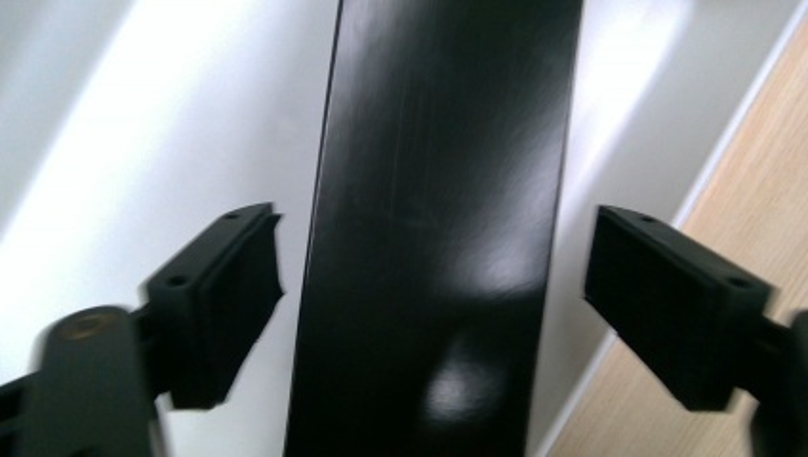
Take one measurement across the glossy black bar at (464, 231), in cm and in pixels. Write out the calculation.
Real span ≈ 5.1 cm
Opposite edges: (315, 212), (549, 242)
Span in the image = sqrt((549 - 315)^2 + (242 - 212)^2) = 236 px
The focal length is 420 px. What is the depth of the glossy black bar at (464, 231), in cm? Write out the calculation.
Distance from the camera = focal length * real span / span in the image = 420 * 5.1 / 236 = 9.1 cm
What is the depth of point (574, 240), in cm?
13.5
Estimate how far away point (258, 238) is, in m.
0.087
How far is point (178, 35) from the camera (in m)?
0.135
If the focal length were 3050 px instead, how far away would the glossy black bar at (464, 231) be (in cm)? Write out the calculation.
Distance from the camera = focal length * real span / span in the image = 3050 * 5.1 / 236 = 65.9 cm
